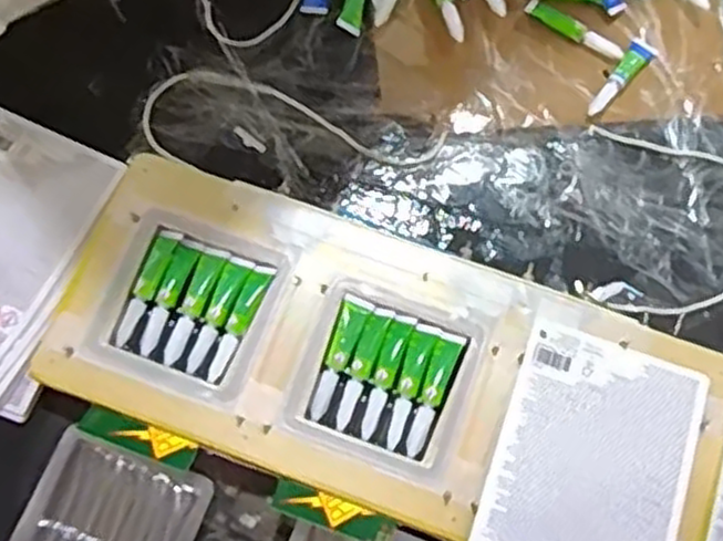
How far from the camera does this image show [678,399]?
0.514 metres

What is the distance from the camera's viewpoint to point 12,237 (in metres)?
0.575

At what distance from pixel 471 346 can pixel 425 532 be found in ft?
0.386

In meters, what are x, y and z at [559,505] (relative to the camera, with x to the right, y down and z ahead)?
(0.119, 0.140, 0.494)

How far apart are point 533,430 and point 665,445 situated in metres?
0.081

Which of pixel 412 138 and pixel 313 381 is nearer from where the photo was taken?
pixel 313 381

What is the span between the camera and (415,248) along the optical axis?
1.798 ft

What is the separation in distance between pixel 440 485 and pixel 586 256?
19.8 cm

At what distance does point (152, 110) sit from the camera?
2.019ft

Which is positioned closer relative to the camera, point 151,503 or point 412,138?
point 151,503

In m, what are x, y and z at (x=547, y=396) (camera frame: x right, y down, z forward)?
(0.117, 0.079, 0.516)

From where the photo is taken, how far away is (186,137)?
2.008 feet

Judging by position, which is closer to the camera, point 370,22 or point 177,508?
point 177,508

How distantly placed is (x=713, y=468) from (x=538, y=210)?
8.17 inches

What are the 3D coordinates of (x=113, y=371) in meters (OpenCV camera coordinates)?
(-0.158, 0.064, 0.526)

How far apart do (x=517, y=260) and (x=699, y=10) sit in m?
0.254

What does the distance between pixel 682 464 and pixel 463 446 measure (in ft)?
0.435

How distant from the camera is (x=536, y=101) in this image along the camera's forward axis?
2.008 ft

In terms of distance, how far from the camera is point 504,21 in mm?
625

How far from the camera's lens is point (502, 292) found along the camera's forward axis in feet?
1.763

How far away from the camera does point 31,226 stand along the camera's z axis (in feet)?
1.894
